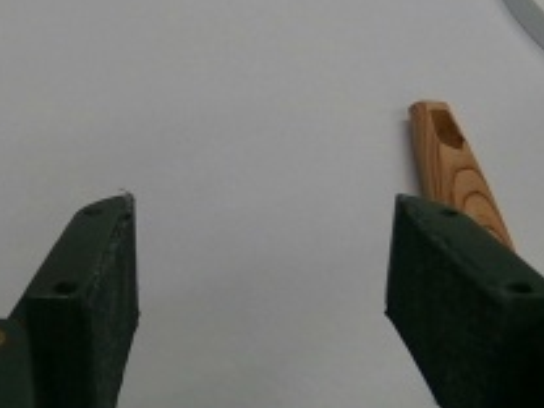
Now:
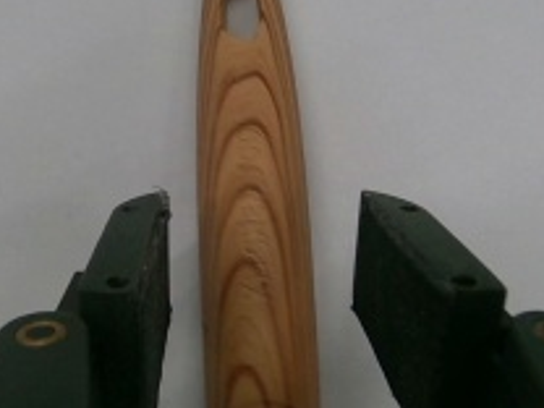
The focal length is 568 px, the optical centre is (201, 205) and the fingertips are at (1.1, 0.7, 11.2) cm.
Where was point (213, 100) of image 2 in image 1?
[446, 179]
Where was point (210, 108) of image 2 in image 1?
[444, 184]
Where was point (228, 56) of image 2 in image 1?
[451, 156]
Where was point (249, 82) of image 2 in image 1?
[468, 171]
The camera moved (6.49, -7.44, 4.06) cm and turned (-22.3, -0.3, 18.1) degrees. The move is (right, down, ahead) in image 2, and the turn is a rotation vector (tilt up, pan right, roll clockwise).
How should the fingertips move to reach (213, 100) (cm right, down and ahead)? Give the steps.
In image 1: (446, 179)
Lens distortion: small
Without the rotation = (446, 179) rotated by (22.3, 0.3, -18.1) degrees = (421, -146)
Parallax in y = -146 − 100 = -246 px
Pixels from centre = -146 − 205 = -351 px
Depth = (focal length × move down − pixels from centre × move ahead) / parallax = (568 × (-7.44) − (-351) × 4.06) / (-246) = (-4225.92 − (-1425.06)) / (-246) = -2800.86 / (-246) = 11.4 cm
Right of the camera = (x − centre x) × depth / focal length = (213 − 201) × 11.4 / 568 = 0.2 cm
Down from the camera = (y − centre y) × depth / focal length = (100 − 205) × 11.4 / 568 = -2.1 cm
From the fingertips = (right, down, depth) − fingertips = (0.2, -2.1, 11.4) − (1.1, 0.7, 11.2) = (-0.9, -2.8, 0.2) cm
Would the fingertips close on that exact spot? no
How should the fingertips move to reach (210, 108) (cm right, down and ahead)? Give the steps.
In image 1: (444, 184)
Lens distortion: small
Without the rotation = (444, 184) rotated by (22.3, 0.3, -18.1) degrees = (420, -139)
Parallax in y = -139 − 108 = -247 px
Pixels from centre = -139 − 205 = -344 px
Depth = (focal length × move down − pixels from centre × move ahead) / parallax = (568 × (-7.44) − (-344) × 4.06) / (-247) = (-4225.92 − (-1396.64)) / (-247) = -2829.28 / (-247) = 11.5 cm
Right of the camera = (x − centre x) × depth / focal length = (210 − 201) × 11.5 / 568 = 0.2 cm
Down from the camera = (y − centre y) × depth / focal length = (108 − 205) × 11.5 / 568 = -2.0 cm
From the fingertips = (right, down, depth) − fingertips = (0.2, -2.0, 11.5) − (1.1, 0.7, 11.2) = (-0.9, -2.7, 0.3) cm
Would the fingertips close on that exact spot? no
